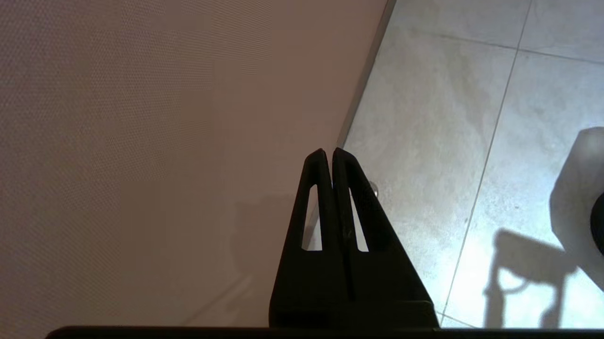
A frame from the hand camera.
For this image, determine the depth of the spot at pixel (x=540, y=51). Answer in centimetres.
67.7
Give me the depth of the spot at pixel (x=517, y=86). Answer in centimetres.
67.2
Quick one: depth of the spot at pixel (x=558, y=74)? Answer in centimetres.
65.7
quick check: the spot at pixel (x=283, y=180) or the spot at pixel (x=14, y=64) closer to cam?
spot at pixel (x=14, y=64)
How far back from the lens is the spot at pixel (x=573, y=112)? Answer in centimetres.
63.3
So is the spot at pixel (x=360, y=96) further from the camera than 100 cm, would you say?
Nope
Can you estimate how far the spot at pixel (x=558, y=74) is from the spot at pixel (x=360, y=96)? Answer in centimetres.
42.5
